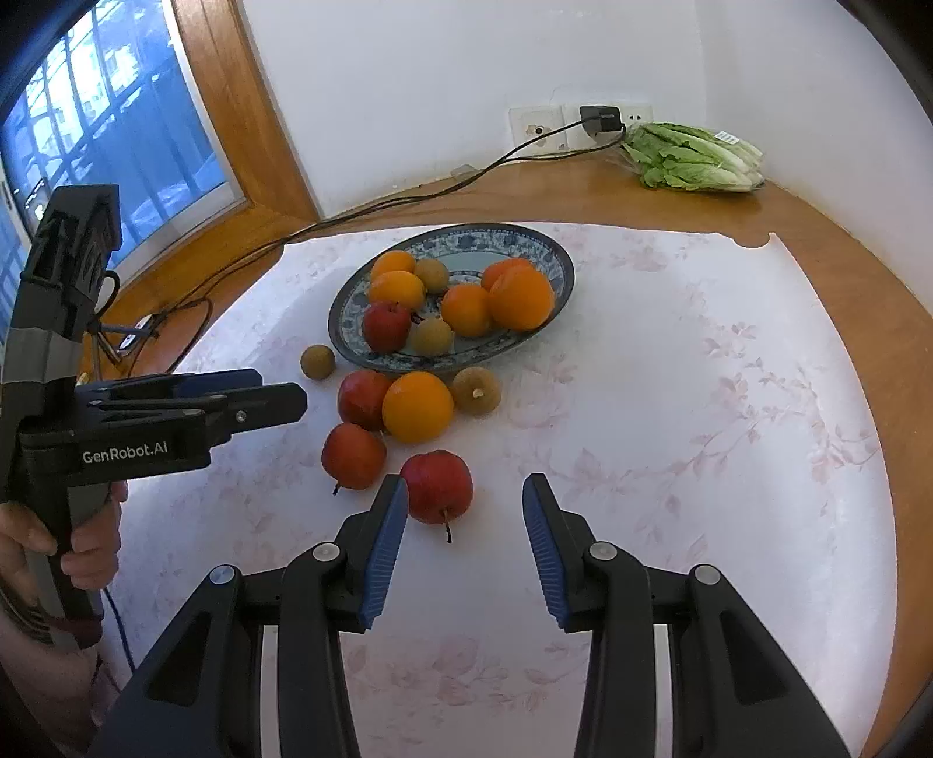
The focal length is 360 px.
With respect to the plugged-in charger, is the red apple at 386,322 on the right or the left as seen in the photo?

Left

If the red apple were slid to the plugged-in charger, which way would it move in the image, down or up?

Up

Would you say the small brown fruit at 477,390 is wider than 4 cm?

No

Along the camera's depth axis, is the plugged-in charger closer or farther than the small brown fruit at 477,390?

Farther

